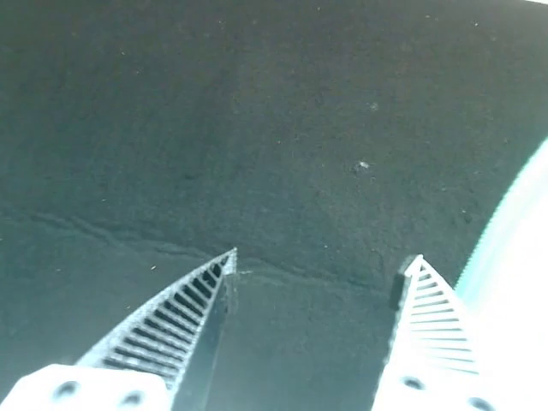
what is distance between the spot at (109, 48) and the spot at (279, 346)
In mm, please. Tell me briefly. Roughly 289 mm.
What's the depth of the spot at (47, 103) in this frame? In mm, please. Tell me briefly. Roughly 319 mm from the viewpoint.
Between the spot at (17, 18) and the spot at (279, 346), which is at greater depth? Tell me briefly. The spot at (17, 18) is the more distant one.
At what distance from the camera does the spot at (429, 287) appear? In mm, please. Tell me briefly. It's roughly 113 mm from the lens.
